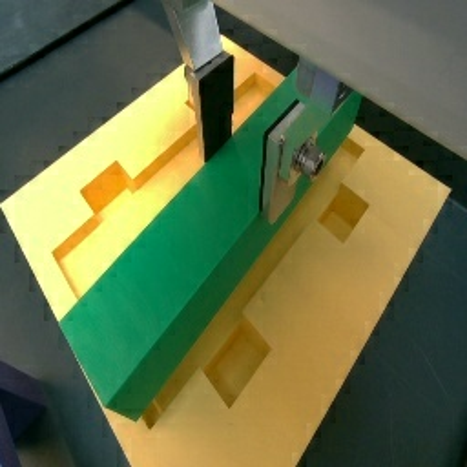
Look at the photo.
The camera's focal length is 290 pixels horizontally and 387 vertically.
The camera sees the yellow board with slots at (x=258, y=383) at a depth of 0.15 metres.
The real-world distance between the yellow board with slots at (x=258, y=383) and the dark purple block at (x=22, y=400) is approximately 0.15 metres.
